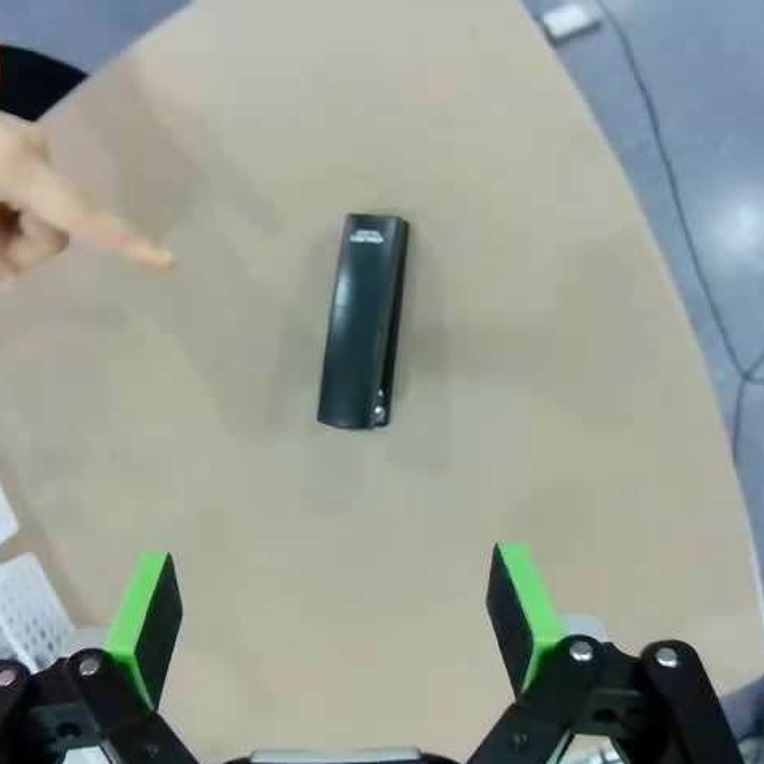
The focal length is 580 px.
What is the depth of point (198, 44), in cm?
33.0
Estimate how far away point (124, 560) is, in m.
0.408
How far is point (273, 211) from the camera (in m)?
0.336
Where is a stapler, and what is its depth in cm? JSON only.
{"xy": [363, 321], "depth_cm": 28.5}
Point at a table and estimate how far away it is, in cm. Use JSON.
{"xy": [565, 400], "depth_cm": 31.1}
